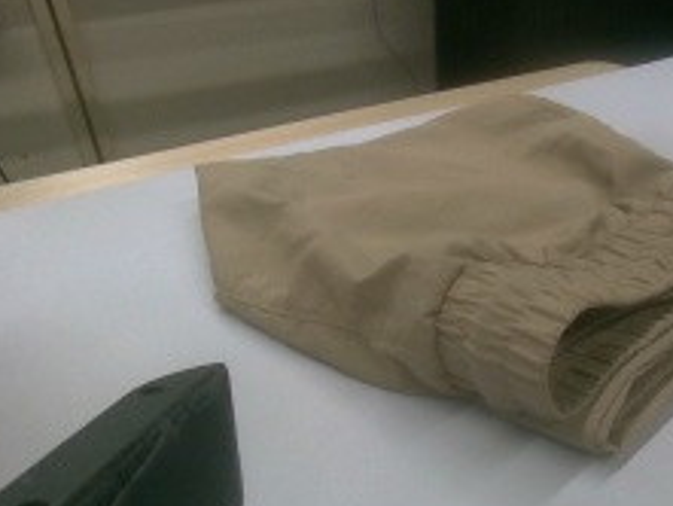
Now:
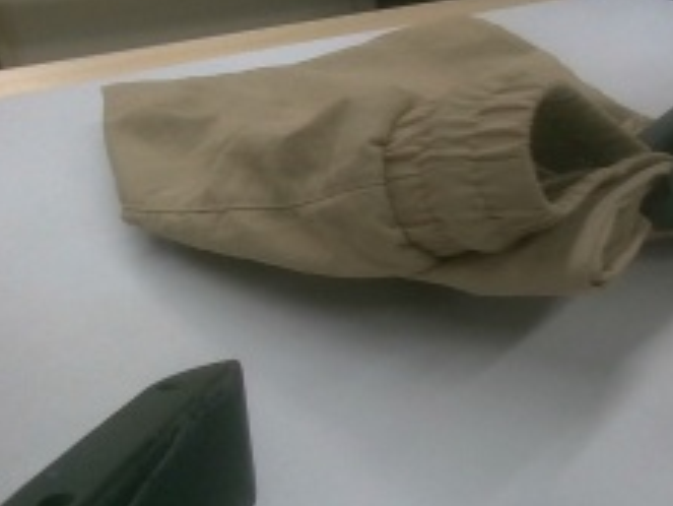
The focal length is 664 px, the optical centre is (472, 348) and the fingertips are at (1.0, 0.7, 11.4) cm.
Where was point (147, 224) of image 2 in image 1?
[237, 311]
